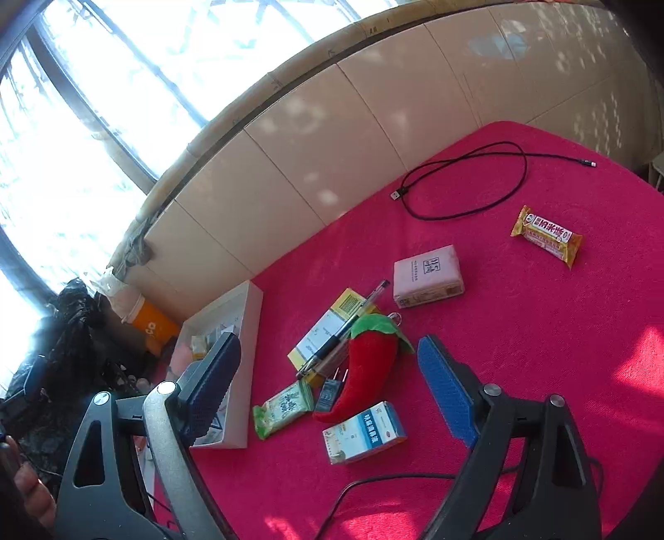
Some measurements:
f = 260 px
What depth would a depth sensor at the camera report for the yellow wrapped bar seen at x=545, y=236?

0.183 meters.

Does the yellow-and-white box seen at x=327, y=332 or the plush chili seen at x=367, y=366 sit farther from the camera?

The yellow-and-white box.

Going by depth from the camera, is pixel x=423, y=177 the nearer one relative to the pink box seen at x=427, y=276? Return a boolean.

False

Checking: how far is the blue-and-white box seen at x=364, y=432 from the plush chili seen at x=367, y=366?

0.061 meters.

Work out how far the green snack packet seen at x=284, y=408 is from the camera's viewpoint.

0.266 meters.

depth of the small black plug seen at x=328, y=393

0.239 meters.

Report the depth value at pixel x=137, y=288.

0.538 meters.

